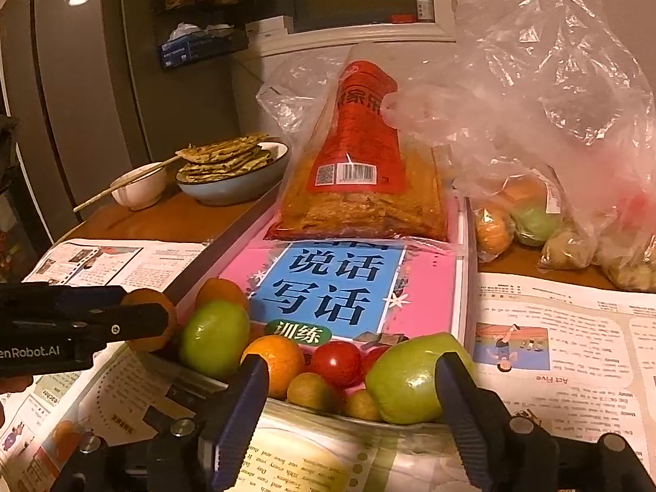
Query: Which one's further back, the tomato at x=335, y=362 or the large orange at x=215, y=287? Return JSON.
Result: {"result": "large orange"}
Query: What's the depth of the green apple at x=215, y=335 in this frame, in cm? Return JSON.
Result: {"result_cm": 18.3}
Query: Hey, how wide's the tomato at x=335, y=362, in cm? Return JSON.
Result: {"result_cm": 2.9}
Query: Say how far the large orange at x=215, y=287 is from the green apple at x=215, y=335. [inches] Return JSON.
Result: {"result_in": 2.0}
